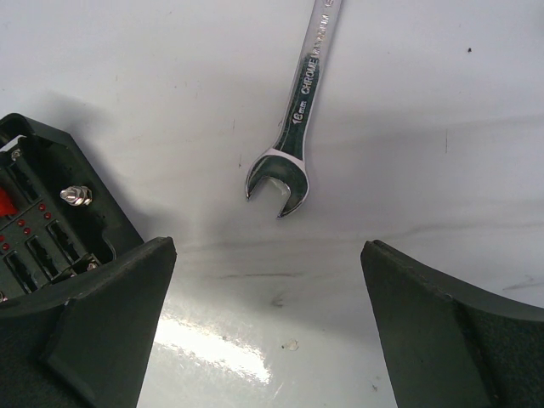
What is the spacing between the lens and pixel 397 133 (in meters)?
0.174

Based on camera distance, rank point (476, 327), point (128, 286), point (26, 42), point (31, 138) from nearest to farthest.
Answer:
1. point (476, 327)
2. point (128, 286)
3. point (31, 138)
4. point (26, 42)

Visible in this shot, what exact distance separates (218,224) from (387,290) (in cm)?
9.3

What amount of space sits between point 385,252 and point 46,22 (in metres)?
0.216

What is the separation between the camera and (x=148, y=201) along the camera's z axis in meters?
0.180

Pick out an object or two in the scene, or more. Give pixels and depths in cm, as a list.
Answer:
- chrome wrench (302, 93): 17.4 cm

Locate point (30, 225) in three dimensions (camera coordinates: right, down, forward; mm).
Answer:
(-116, 9, 157)

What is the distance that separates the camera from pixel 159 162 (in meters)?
0.180

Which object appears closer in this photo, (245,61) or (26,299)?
(26,299)

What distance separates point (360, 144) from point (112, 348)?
0.142 metres

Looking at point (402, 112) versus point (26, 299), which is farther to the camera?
point (402, 112)

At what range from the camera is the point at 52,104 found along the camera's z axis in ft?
0.602

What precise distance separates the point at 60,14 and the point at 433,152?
21.8 centimetres

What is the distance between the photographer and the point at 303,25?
0.583 ft

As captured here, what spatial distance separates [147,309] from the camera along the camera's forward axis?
11.9 centimetres

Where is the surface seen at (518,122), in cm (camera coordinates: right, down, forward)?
(12.7, -4.3, 17.2)

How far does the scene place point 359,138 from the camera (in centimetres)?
17.5

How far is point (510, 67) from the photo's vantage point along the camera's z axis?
17.3 cm
